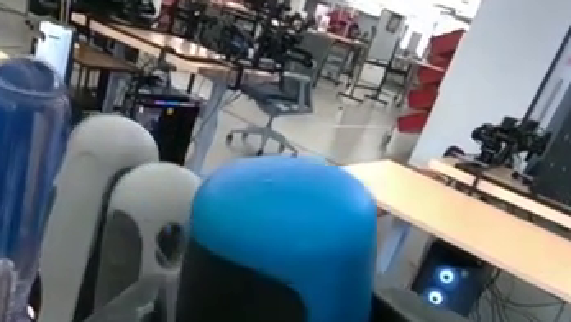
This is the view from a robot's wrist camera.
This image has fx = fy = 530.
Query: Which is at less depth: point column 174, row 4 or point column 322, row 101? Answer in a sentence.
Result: Point column 174, row 4 is in front.
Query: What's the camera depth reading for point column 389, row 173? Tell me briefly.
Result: Roughly 2.51 m.
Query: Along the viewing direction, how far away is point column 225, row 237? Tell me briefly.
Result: Maybe 0.08 m.
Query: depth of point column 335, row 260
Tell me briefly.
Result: Looks like 0.08 m.
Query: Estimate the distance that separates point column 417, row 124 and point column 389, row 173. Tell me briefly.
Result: Looks like 2.69 m.
